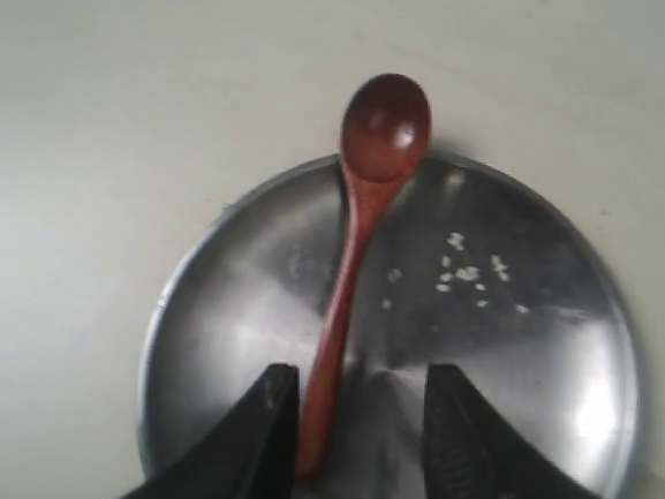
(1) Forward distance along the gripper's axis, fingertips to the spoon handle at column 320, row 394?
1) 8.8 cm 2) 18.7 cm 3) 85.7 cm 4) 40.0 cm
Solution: 1)
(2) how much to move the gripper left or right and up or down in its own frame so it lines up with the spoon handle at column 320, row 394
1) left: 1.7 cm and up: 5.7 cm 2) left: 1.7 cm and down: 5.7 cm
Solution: 2)
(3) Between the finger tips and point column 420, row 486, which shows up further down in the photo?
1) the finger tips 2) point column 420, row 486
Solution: 2)
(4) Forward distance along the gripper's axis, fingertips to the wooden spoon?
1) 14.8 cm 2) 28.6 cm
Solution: 1)
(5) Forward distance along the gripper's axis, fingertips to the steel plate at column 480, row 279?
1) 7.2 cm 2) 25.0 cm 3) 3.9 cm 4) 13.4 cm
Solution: 4)
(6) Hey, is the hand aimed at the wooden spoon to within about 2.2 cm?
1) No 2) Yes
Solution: 1)
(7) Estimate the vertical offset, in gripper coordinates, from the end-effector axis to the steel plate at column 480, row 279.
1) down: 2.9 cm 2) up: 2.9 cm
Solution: 1)
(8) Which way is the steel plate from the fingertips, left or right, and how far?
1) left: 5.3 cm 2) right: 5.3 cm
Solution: 2)
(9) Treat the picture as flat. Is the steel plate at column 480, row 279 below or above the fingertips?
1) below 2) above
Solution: 2)
